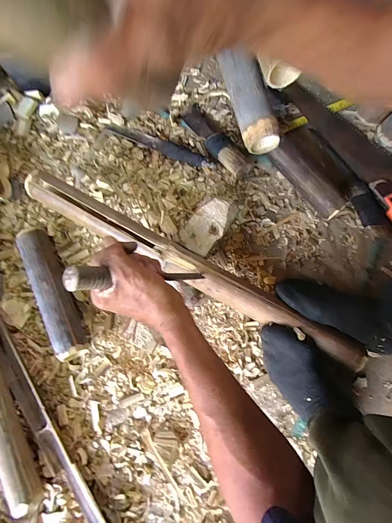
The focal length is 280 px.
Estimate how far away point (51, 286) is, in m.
0.511
